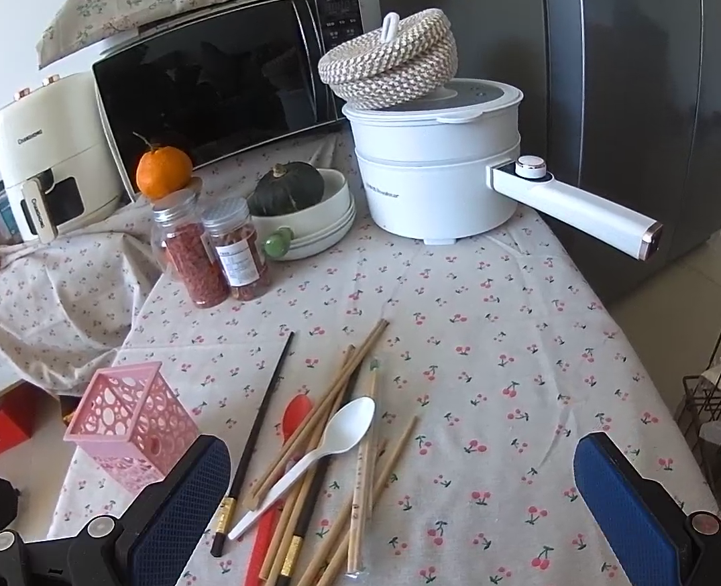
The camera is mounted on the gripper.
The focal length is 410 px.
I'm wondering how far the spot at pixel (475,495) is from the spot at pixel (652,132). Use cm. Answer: Around 68.0 centimeters, point to point.
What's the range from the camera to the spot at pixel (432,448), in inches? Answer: The depth is 12.0 inches.
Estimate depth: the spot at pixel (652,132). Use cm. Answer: Roughly 55.7 centimeters from the viewpoint.
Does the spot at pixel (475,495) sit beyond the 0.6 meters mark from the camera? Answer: no
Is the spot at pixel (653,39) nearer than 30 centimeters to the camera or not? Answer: no
